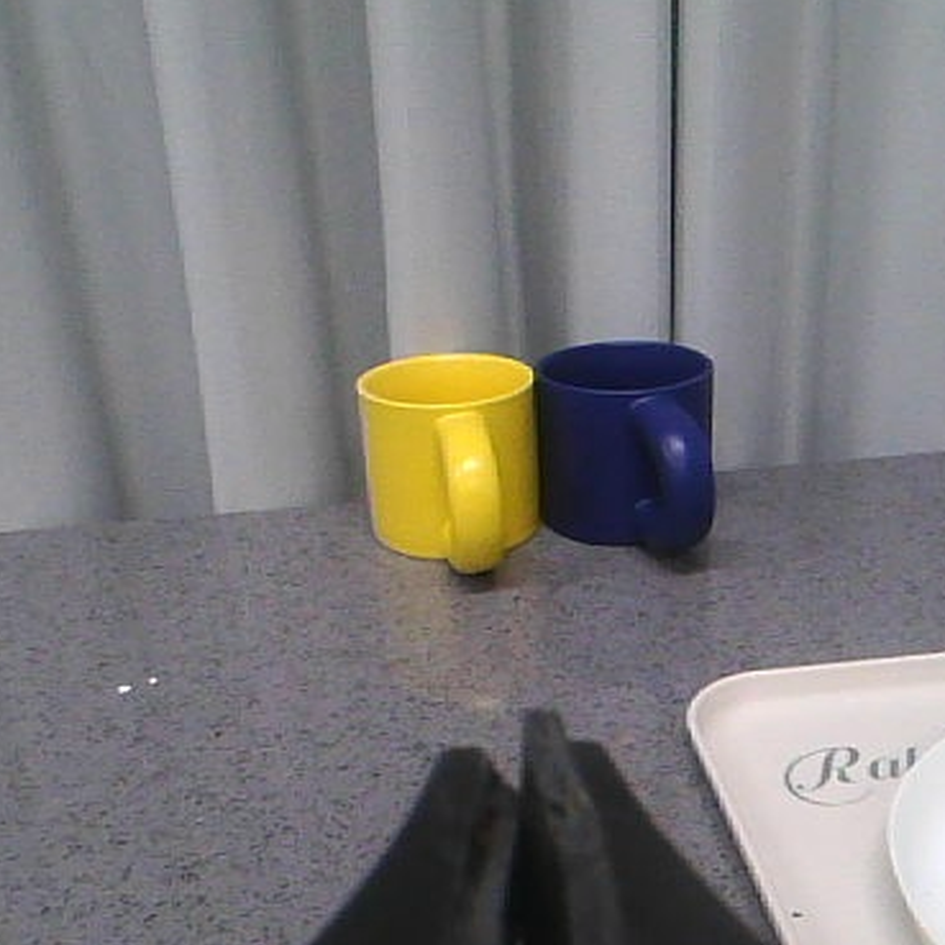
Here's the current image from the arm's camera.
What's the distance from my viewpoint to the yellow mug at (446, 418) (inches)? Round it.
About 23 inches from the camera.
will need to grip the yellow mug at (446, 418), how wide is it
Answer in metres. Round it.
0.08 metres, roughly.
